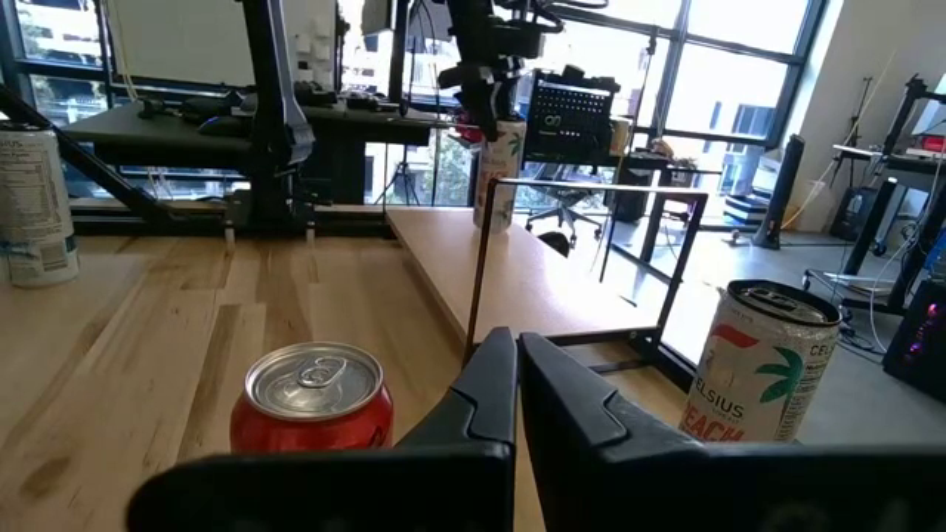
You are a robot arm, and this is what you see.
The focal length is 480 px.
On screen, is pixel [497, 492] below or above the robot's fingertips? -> below
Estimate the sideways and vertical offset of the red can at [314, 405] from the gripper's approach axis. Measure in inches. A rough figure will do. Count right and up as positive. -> (-3, -2)
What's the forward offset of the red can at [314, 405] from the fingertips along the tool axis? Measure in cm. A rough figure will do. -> 5
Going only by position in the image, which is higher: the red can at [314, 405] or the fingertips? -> the fingertips
